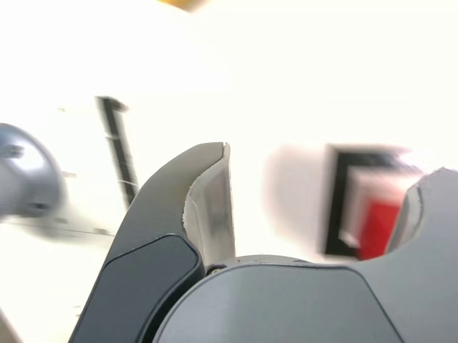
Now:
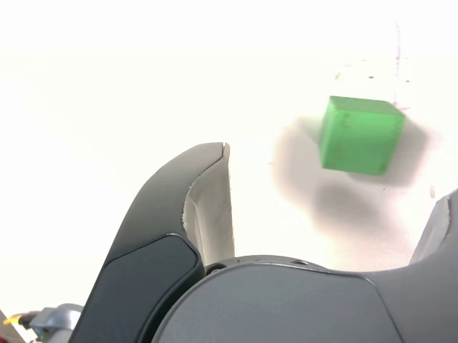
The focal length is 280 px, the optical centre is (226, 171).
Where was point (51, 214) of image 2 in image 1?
out of view
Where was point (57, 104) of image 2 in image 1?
out of view
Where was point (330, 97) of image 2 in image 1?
out of view
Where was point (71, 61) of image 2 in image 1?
out of view
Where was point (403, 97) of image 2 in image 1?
out of view
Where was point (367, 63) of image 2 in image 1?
out of view
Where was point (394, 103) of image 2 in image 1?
out of view
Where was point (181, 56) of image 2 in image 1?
out of view
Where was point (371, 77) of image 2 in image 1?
out of view
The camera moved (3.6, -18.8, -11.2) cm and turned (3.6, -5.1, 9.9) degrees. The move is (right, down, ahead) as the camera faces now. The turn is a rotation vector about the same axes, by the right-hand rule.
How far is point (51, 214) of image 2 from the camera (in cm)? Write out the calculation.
In image 1: out of view, so can't triangulate
Depth ≈ 32.9 cm
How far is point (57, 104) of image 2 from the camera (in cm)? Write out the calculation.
In image 1: out of view, so can't triangulate
Depth ≈ 26.0 cm
